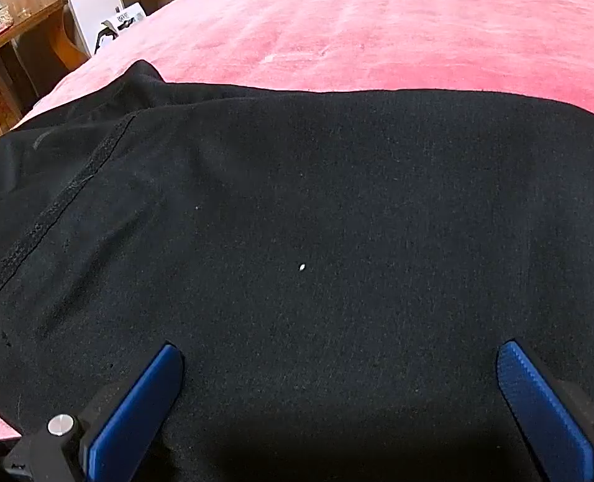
- the pink bed located at 463,23 range from camera: 29.8 cm.
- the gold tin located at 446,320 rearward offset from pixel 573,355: Gold tin not found.
